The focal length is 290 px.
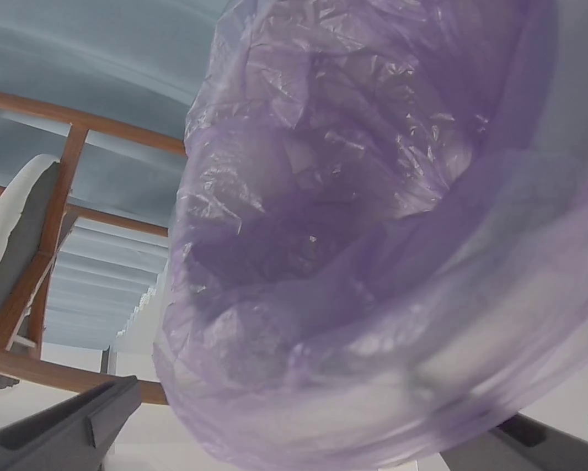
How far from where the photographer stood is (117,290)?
1230mm

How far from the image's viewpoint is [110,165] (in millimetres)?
599

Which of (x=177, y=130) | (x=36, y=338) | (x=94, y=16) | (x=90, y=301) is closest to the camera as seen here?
(x=94, y=16)

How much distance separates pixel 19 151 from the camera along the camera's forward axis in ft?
1.547

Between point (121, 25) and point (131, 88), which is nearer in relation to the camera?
point (121, 25)

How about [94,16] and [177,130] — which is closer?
[94,16]

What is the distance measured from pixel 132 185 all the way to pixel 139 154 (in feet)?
0.469

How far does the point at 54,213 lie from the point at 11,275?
5.85 inches

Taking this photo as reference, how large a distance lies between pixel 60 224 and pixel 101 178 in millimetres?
256

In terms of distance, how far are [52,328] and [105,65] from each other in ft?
8.059

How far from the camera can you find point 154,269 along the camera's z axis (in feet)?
3.488

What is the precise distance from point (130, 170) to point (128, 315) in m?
1.360

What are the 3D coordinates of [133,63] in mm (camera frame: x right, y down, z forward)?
(-252, -277, 375)

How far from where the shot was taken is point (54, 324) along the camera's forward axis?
1.721 meters

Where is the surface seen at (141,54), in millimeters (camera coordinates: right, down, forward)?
(-240, -292, 375)

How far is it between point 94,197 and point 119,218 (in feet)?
0.281

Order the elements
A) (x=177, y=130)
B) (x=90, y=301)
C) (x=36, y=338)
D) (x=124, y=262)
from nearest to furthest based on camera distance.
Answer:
(x=36, y=338) < (x=177, y=130) < (x=124, y=262) < (x=90, y=301)

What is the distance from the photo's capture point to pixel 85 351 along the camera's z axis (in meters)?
2.879

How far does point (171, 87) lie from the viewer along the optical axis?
0.435 meters

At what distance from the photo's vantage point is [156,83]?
1.411ft

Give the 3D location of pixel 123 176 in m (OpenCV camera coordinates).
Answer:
(-0.420, -0.147, 0.630)

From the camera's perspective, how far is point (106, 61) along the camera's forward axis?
0.365m

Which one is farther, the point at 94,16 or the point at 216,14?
the point at 216,14
